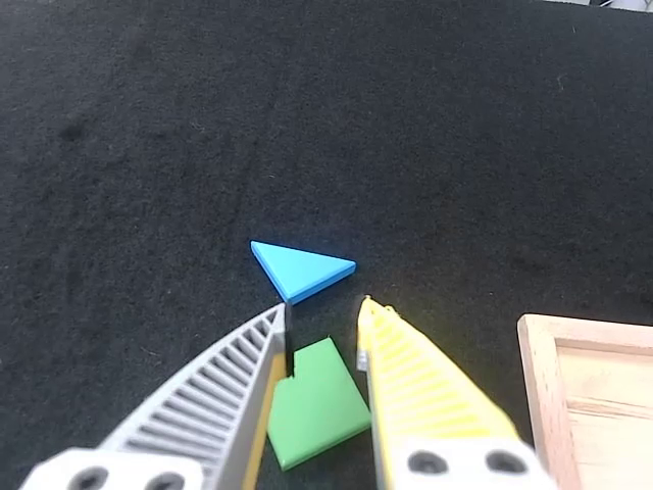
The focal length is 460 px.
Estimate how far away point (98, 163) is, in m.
0.209
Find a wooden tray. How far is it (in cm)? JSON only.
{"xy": [540, 388], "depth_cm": 14.9}
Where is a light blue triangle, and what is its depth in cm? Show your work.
Position in the image: (303, 270)
Endpoints: (293, 306), (304, 251)
Span in the image = sqrt((304 - 293)^2 + (306 - 251)^2) = 56 px
Actual span: about 2.1 cm
Distance from the camera = focal length * actual span / span in the image = 460 * 2.1 / 56 = 17.2 cm
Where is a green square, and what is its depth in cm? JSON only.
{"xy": [317, 409], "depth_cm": 14.2}
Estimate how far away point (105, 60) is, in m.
0.253
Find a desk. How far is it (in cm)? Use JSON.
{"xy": [154, 123], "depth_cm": 22.6}
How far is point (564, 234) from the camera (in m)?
0.195
